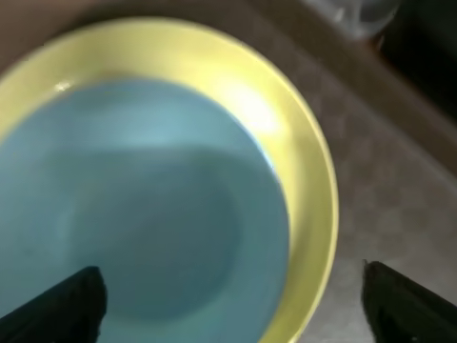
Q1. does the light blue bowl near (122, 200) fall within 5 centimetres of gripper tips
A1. Nope

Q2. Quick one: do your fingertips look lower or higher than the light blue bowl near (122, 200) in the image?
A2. Lower

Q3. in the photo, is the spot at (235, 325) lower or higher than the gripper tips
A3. Lower

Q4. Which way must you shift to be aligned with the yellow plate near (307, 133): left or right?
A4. Right

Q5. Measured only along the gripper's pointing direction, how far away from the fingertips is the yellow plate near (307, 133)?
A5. Approx. 3 inches

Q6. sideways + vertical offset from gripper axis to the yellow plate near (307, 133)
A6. Right: 2 inches / up: 1 inch

